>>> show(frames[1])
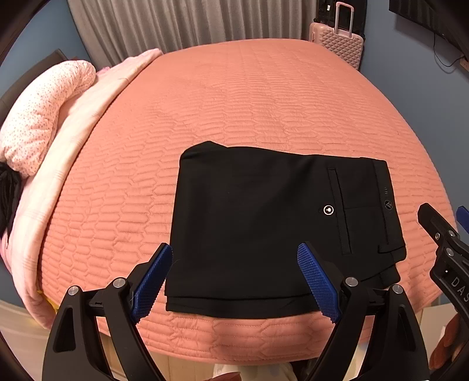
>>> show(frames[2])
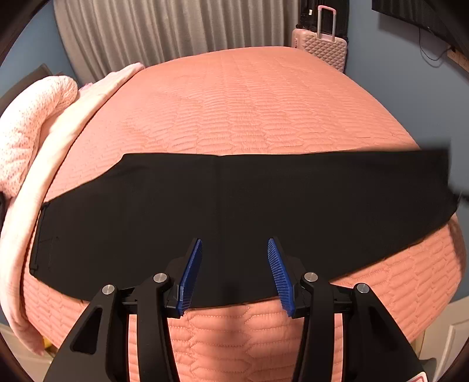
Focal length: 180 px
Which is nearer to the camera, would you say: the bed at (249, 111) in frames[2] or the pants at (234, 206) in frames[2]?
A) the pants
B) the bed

A

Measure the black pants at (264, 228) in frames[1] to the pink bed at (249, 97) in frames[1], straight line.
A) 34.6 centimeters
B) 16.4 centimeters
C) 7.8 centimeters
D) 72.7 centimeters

A

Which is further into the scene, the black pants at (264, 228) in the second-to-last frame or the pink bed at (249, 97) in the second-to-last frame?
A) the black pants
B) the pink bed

B

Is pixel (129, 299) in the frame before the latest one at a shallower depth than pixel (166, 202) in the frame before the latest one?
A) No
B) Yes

B

